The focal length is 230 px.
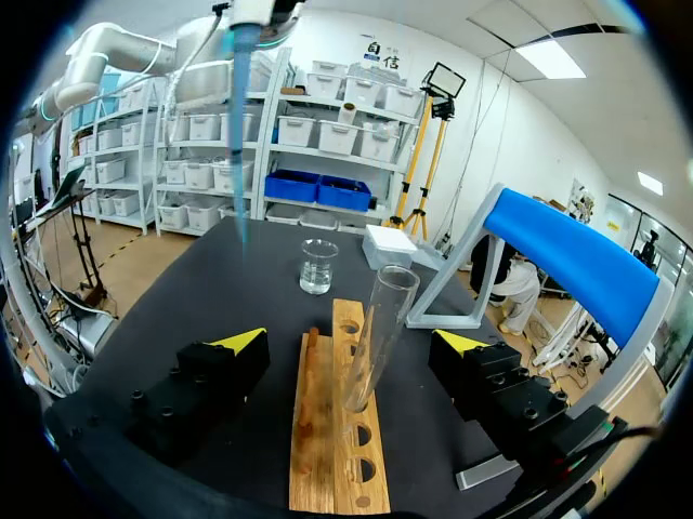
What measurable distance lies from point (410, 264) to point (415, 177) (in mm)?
1941

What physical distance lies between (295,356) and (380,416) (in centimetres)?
13.6

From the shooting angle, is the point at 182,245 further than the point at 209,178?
Yes

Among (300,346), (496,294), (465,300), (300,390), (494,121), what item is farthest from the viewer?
(494,121)

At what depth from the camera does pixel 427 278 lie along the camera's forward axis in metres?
0.541

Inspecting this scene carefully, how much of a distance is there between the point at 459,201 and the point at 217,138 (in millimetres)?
2613

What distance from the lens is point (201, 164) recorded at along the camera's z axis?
1482 millimetres

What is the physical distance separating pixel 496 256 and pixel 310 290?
331mm

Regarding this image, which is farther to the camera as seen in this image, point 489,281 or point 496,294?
point 496,294

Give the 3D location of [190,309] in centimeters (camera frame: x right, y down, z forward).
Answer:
(-25.7, 9.1, 29.0)

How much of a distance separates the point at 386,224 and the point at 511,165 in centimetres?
201.7

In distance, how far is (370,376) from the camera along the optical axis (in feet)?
0.435

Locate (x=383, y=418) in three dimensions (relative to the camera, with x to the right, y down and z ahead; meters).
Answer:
(0.038, 0.194, 0.213)

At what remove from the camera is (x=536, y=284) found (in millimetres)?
1318

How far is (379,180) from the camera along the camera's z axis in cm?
227.5

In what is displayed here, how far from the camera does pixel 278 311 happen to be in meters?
0.346

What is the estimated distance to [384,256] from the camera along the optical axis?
52.3 cm

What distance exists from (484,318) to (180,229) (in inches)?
94.38

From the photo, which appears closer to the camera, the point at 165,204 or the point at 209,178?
the point at 209,178

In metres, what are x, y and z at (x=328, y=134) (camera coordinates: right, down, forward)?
(-0.164, -0.860, 1.500)

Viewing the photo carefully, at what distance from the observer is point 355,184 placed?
84.46 inches

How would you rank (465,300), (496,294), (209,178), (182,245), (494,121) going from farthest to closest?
1. (494,121)
2. (182,245)
3. (209,178)
4. (496,294)
5. (465,300)

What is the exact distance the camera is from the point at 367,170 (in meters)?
2.232
